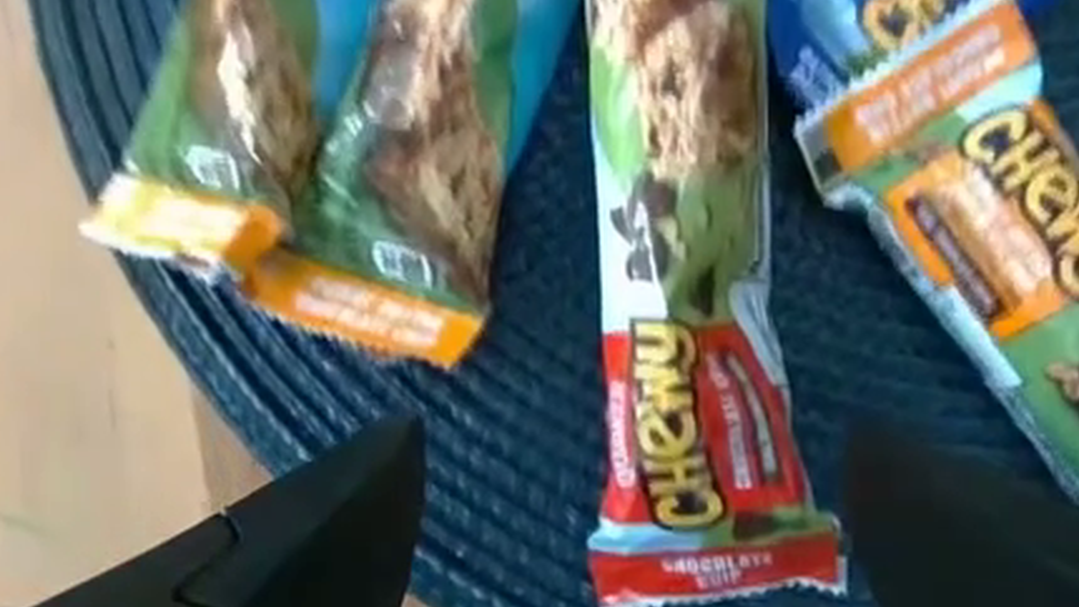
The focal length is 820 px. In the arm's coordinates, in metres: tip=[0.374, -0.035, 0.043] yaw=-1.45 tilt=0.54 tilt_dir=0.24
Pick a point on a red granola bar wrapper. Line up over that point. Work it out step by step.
Red granola bar wrapper: pixel (713, 533)
Where the gripper would land: (651, 460)
Gap right in the image: about 0.009 m
Gap up in the image: about -0.011 m
Image right, in the arm's axes = (cos(yaw), sin(yaw)) = (cos(-1.45), sin(-1.45)) = (0.121, -0.993)
Image up, in the arm's axes = (-sin(yaw), cos(yaw)) = (0.993, 0.121)
Move = gap right * image right + gap up * image up = 0.009 * (0.121, -0.993) + (-0.011) * (0.993, 0.121) = (-0.010, -0.010) m
New position = tip + move = (0.374, -0.035) + (-0.010, -0.010) = (0.364, -0.045) m
Distance to move = sqrt((-0.010)^2 + (-0.010)^2) = 0.014 m
Lined up before moving (within 0.02 m)? 0.014 < 0.02, so yes
